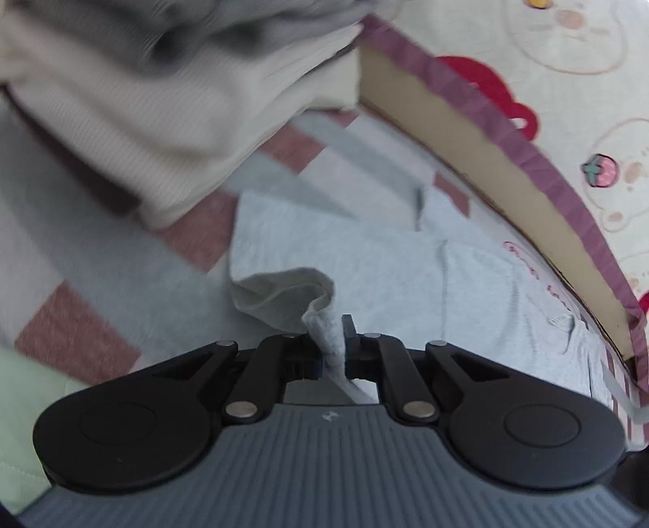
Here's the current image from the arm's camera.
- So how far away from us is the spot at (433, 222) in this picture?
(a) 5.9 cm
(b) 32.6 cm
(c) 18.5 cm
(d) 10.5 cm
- b
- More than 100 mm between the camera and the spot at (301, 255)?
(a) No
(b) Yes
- b
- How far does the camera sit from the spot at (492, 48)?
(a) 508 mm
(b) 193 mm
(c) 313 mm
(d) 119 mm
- c
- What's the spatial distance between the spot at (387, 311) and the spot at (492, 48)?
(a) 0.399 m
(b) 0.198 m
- a
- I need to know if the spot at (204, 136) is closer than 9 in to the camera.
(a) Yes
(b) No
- a
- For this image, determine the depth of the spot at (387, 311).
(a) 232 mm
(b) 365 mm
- a
